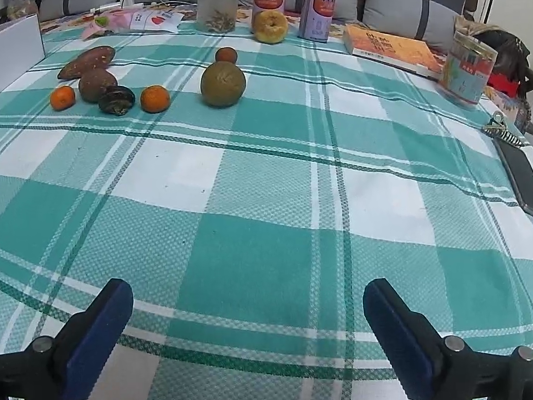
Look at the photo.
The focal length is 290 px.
Q: In terms of real-world dimensions, which object is larger, the wrinkled dark fruit seen at (x=118, y=100) or the green-brown fruit seen at (x=224, y=82)?
A: green-brown fruit
Q: Judging by the photo, is the wrinkled dark fruit seen at (x=118, y=100) more to the left or more to the right than the book?
A: left
Q: hey, in this photo is the book on the left or right side of the green-brown fruit seen at (x=224, y=82)?
A: right
Q: Would getting the book to the green-brown fruit seen at (x=224, y=82) involve moving it closer to the camera or farther from the camera?
A: closer
Q: If the wrinkled dark fruit seen at (x=118, y=100) is the reference, is the book farther from the camera or closer?
A: farther
